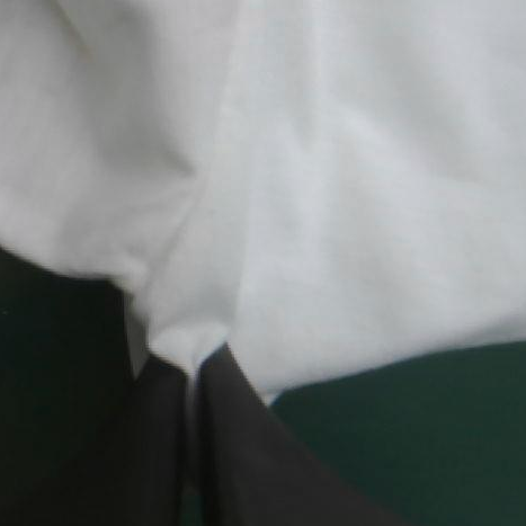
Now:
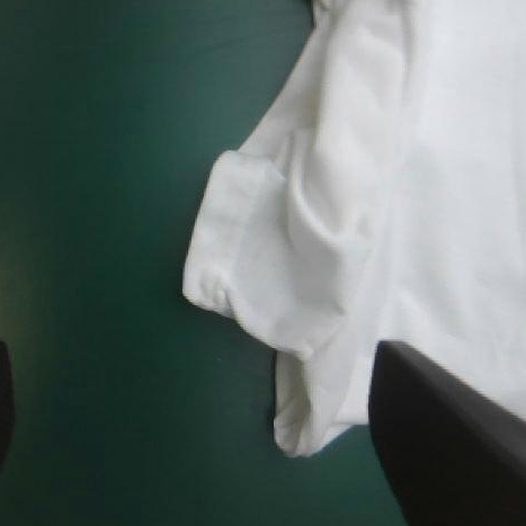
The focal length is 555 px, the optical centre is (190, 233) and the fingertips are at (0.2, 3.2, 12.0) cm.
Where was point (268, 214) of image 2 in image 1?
out of view
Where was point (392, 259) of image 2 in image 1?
[312, 35]
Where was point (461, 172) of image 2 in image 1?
out of view
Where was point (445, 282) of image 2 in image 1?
[433, 69]
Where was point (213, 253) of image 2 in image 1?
out of view
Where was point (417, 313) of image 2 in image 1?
[379, 149]
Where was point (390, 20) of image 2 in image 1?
out of view
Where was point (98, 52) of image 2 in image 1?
out of view
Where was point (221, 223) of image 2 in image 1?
out of view
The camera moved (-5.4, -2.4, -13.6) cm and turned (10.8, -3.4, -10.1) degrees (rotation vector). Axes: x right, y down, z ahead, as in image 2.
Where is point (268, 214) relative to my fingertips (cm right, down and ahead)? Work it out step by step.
Same point in image 1: out of view, so can't triangulate
Depth by eye ≈ 24.0 cm
Right of the camera = (x − centre x) × depth / focal length = (268 − 190) × 24.0 / 555 = 3.4 cm
Down from the camera = (y − centre y) × depth / focal length = (214 − 233) × 24.0 / 555 = -0.8 cm
Offset = (right, down, depth) − fingertips = (3.4, -0.8, 24.0) − (0.2, 3.2, 12.0) = (3.2, -4.0, 12.0) cm
Between the fingers? no
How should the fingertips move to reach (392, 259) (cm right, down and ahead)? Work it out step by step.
Same point in image 1: (312, 35)
Lens distortion: small
With the camera's turn undone = (312, 35) rotated by (-10.8, 3.4, 10.1) degrees = (364, 170)
Disparity in y = 170 − 259 = -89 px
Pixels from centre = 170 − 233 = -63 px
Depth = (focal length × move down − pixels from centre × move ahead) / disparity = (555 × (-2.4) − (-63) × (-13.6)) / (-89) = (-1332 − 856.8) / (-89) = -2188.8 / (-89) = 24.6 cm
Right of the camera = (x − centre x) × depth / focal length = (392 − 190) × 24.6 / 555 = 9.0 cm
Down from the camera = (y − centre y) × depth / focal length = (259 − 233) × 24.6 / 555 = 1.2 cm
Offset = (right, down, depth) − fingertips = (9.0, 1.2, 24.6) − (0.2, 3.2, 12.0) = (8.8, -2.0, 12.6) cm
Between the fingers? no
